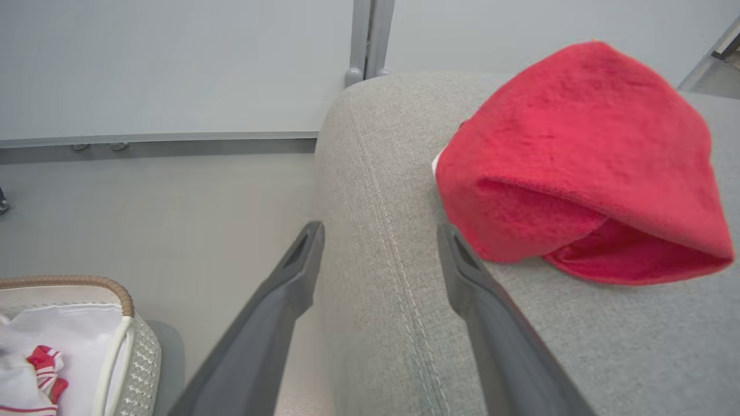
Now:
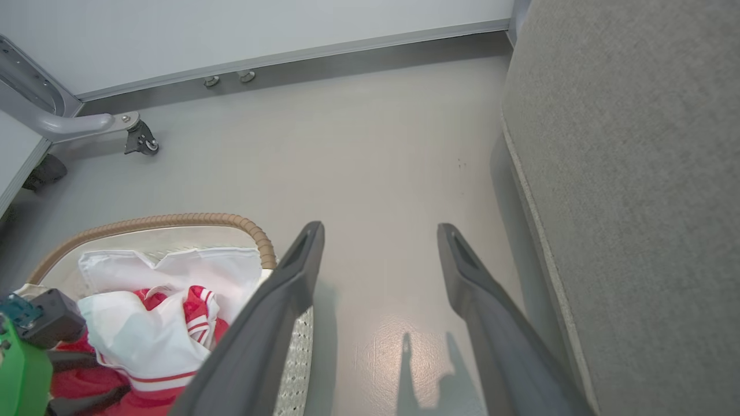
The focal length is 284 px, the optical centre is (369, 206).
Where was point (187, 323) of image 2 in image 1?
[36, 370]
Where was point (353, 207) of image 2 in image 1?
[210, 265]
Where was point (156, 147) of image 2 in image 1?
[6, 207]
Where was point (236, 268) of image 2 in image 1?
[93, 323]
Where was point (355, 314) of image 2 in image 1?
[202, 354]
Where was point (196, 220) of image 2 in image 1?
[57, 280]
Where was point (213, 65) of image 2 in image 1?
[84, 136]
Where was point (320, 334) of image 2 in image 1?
[168, 375]
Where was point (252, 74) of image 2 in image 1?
[125, 143]
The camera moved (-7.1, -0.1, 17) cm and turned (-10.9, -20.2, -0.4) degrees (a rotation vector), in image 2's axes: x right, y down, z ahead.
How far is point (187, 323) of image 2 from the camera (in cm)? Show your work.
Match in image 1: (36, 370)
Lens distortion: too large to triangulate
Depth ≈ 30.2 cm
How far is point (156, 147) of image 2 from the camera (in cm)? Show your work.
Match in image 1: (6, 207)
Lens distortion: too large to triangulate
Depth ≈ 57.1 cm
